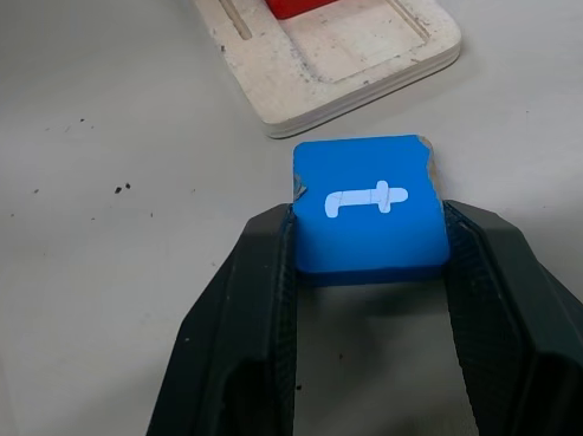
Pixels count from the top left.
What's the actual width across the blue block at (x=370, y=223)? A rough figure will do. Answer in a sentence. My estimate is 1 inch.
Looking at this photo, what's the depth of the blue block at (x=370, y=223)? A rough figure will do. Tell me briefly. About 4 inches from the camera.
